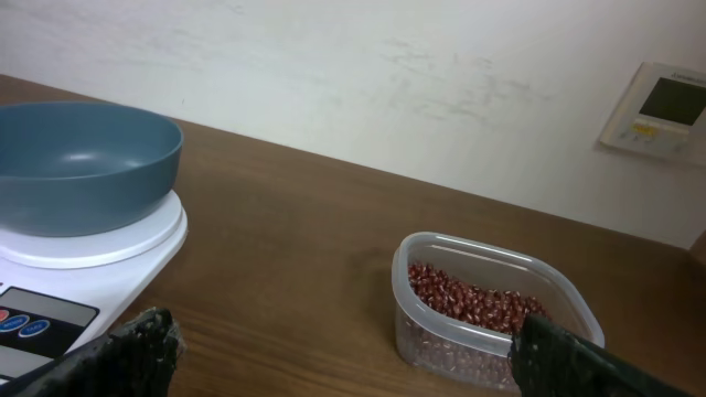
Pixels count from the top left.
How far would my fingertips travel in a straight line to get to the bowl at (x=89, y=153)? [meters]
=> 0.393 m
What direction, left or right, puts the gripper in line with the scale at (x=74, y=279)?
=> Left
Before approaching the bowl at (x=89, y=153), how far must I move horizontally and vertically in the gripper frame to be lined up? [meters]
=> 0.272 m to the left; 0.041 m down
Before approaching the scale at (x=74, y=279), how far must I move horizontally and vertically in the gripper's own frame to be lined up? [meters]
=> 0.209 m to the left; 0.097 m down
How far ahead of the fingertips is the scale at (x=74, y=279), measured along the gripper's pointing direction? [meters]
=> 0.145 m
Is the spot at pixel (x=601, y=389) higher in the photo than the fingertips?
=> No
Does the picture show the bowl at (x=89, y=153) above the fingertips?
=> Yes
